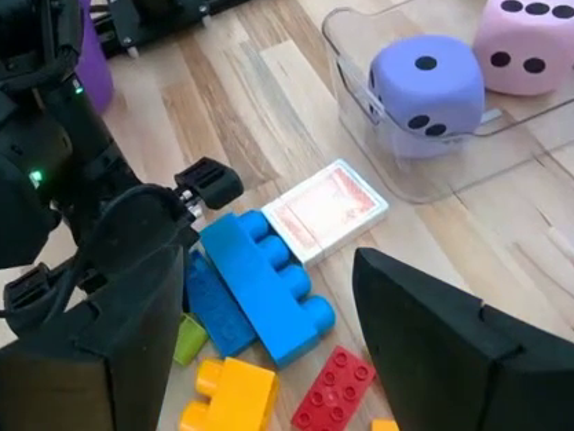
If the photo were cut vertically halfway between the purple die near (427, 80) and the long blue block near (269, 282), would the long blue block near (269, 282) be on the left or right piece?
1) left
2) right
1
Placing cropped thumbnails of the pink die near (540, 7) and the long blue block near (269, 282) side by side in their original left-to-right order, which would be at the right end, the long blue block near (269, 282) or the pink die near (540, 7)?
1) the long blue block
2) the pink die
2
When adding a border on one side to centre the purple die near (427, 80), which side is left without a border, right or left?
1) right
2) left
2
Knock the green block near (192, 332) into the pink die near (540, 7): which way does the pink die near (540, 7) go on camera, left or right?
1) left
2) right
2
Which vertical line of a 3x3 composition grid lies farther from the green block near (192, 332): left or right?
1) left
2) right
2
